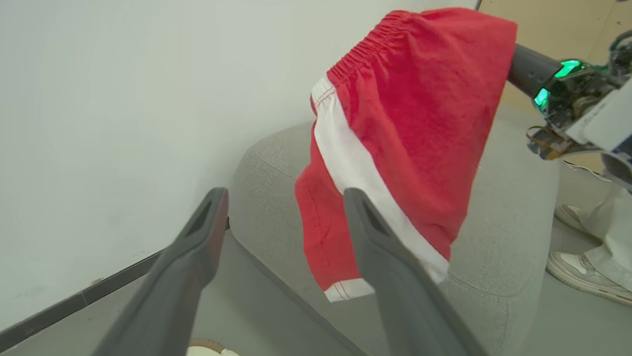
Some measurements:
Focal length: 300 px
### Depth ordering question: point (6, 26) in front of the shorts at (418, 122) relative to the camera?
no

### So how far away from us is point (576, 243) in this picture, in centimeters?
about 101.1 cm

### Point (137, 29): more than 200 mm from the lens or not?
yes

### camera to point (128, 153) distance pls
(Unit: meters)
about 0.497 m

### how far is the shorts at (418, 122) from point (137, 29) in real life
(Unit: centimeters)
about 44.3 cm

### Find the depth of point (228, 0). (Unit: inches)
about 19.7 in

